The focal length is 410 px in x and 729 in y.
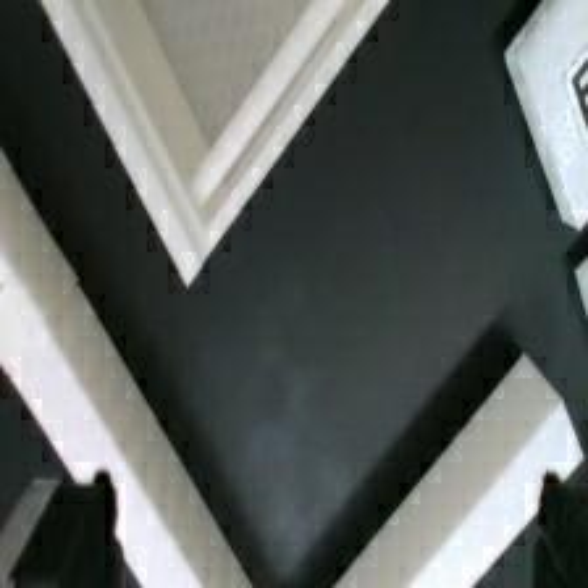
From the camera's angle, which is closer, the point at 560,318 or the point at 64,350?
the point at 64,350

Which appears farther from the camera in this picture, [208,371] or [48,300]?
[208,371]

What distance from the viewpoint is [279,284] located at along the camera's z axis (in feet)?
0.635

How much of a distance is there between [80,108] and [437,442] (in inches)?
7.39

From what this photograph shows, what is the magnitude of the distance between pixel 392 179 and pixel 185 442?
122mm

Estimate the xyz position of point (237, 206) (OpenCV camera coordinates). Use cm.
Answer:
(-1.9, -1.5, 12.9)

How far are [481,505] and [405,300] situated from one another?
0.197ft

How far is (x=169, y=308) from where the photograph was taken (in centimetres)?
19.4

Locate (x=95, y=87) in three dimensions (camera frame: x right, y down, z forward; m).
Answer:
(-0.058, -0.033, 0.120)

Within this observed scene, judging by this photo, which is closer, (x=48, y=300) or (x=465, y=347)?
(x=48, y=300)

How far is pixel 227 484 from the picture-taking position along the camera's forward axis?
0.209m

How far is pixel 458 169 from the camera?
188 mm

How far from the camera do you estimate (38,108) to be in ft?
0.580

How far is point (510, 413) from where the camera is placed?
0.192m

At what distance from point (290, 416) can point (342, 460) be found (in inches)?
1.19

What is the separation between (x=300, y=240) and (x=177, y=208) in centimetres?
7.4

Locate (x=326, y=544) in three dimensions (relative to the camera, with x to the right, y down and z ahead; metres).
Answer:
(0.015, 0.075, 0.217)

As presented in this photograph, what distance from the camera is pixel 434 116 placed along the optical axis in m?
0.184

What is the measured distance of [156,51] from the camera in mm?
164

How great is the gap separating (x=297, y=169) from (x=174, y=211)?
0.234 ft

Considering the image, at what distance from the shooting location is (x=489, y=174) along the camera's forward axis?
0.621ft
